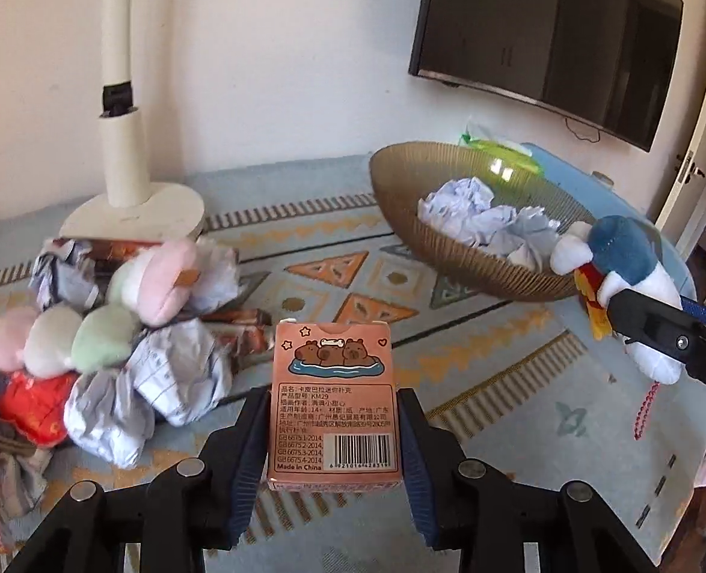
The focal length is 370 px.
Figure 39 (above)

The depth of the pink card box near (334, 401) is 11.1 centimeters.
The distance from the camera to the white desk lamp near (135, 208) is 33.0 centimeters.
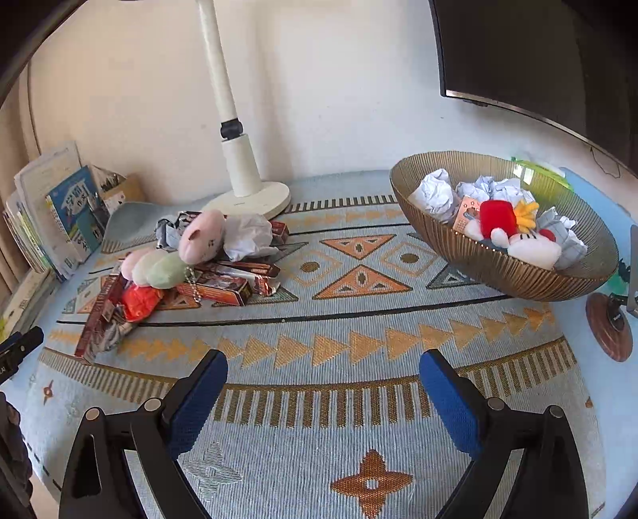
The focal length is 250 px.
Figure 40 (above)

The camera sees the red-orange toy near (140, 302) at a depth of 21.5 centimeters.
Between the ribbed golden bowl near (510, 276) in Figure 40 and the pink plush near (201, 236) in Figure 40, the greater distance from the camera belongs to the pink plush.
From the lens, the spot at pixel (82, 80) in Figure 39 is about 27.6 centimeters away.
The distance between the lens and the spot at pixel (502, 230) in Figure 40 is 14.7 centimeters.
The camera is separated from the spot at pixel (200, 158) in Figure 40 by 39.9 centimeters.
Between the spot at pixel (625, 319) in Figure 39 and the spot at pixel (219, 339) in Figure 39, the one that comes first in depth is the spot at pixel (625, 319) in Figure 39.
